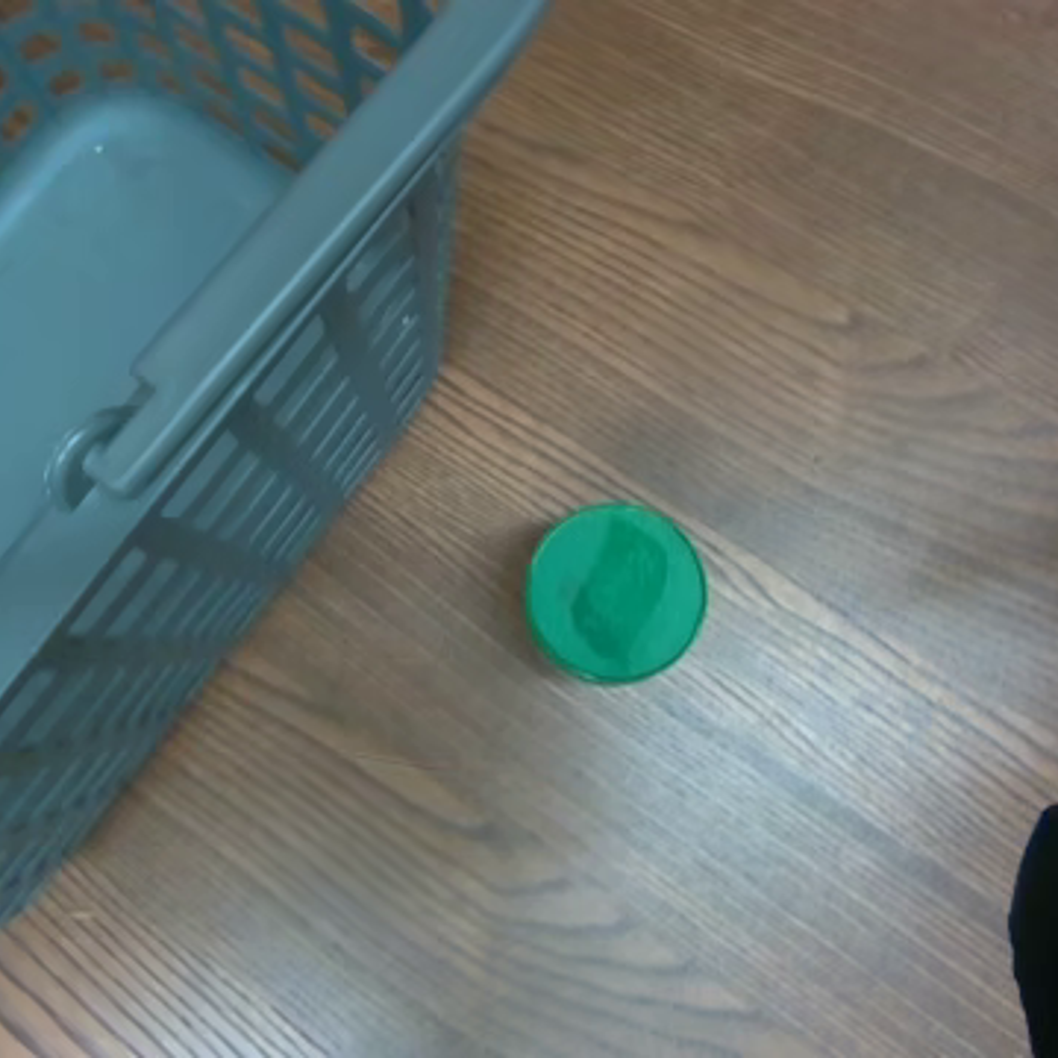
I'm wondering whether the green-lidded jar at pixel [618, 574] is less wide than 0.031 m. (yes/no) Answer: No.
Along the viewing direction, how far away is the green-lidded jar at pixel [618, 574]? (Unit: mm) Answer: 348 mm from the camera.
